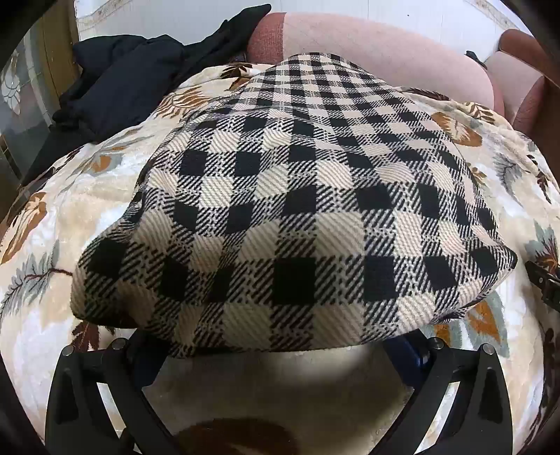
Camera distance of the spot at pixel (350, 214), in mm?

I'd estimate 66 millimetres.

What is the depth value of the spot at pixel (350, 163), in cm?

8.4 centimetres or so.

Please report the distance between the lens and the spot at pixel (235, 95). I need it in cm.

Roughly 14.9 centimetres.

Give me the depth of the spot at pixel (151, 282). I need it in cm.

Somewhere near 6.2 centimetres.

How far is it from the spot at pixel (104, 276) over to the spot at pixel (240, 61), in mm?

Best guess: 580 millimetres.

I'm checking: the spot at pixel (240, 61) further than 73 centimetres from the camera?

no

